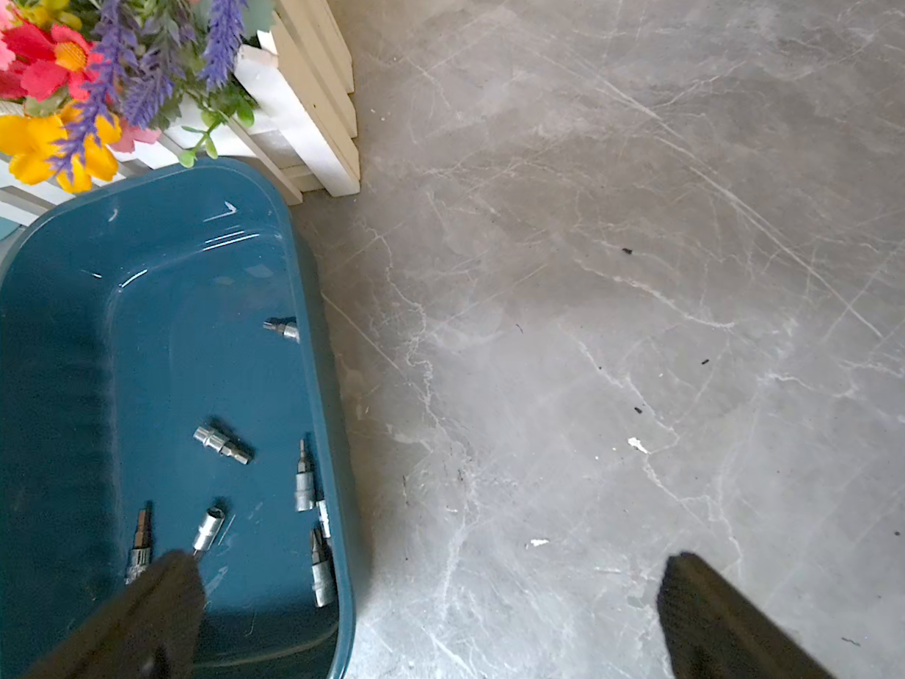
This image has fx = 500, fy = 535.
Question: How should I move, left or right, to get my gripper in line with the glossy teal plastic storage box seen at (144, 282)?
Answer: left

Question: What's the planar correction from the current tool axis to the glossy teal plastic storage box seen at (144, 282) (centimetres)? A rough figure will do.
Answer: left 18 / down 5

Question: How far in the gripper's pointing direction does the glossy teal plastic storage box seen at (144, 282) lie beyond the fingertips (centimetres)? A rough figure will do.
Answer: 22

